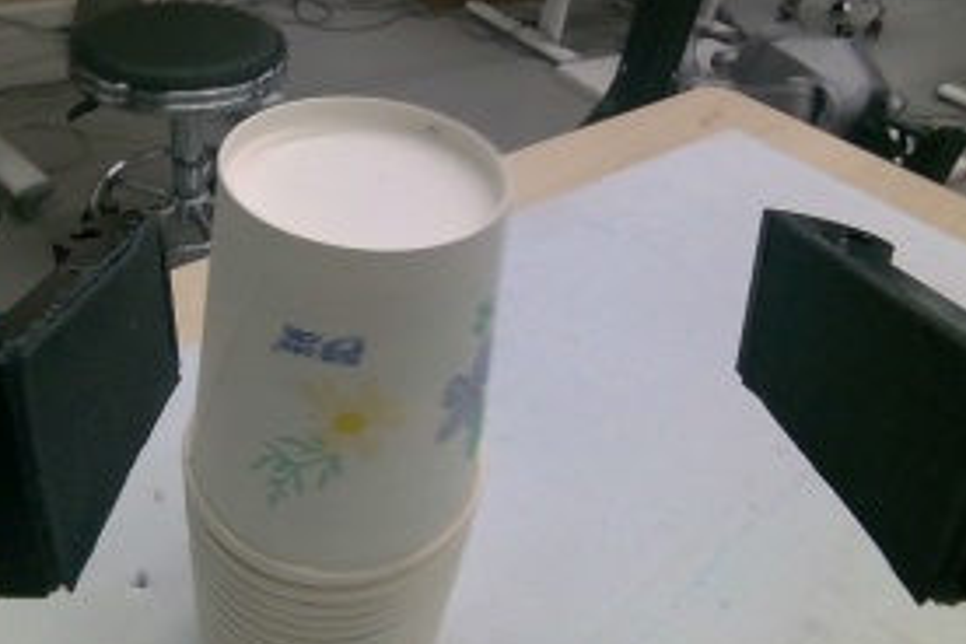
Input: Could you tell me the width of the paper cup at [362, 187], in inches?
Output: 2.1 inches
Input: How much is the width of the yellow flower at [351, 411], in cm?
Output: 1.6 centimetres
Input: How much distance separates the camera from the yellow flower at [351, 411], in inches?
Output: 5.3 inches
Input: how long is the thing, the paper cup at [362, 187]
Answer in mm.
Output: 97 millimetres
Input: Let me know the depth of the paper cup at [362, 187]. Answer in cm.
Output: 13.6 centimetres
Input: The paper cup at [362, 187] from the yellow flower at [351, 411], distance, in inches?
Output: 1.6 inches
